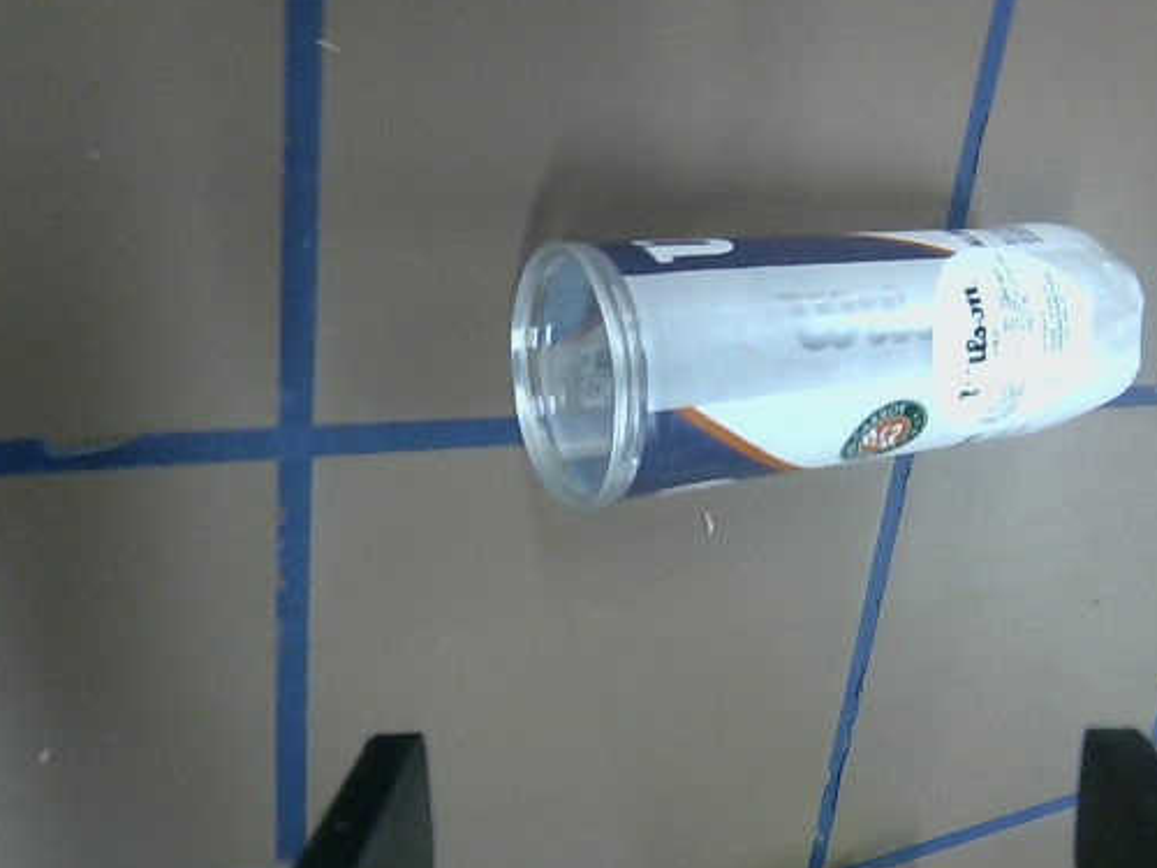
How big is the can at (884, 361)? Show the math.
Physical size ~ 21.9 cm
Edge pixels: (512, 376), (1141, 351)
Size in pixels = sqrt((1141 - 512)**2 + (376 - 351)**2) = 629 px
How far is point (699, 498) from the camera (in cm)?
39.9
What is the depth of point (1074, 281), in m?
0.358
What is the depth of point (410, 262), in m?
0.315
